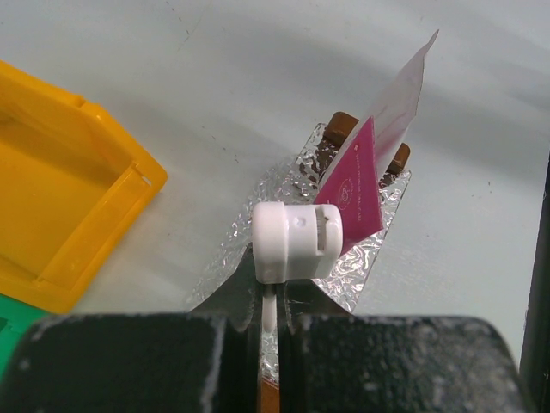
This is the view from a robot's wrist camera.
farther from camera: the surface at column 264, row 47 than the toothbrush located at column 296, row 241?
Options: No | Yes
Yes
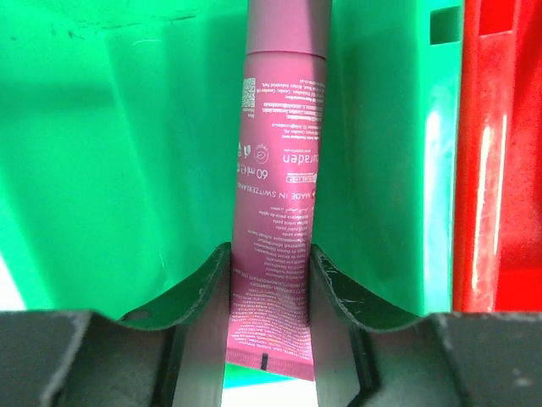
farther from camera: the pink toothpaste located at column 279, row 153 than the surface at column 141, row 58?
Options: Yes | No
No
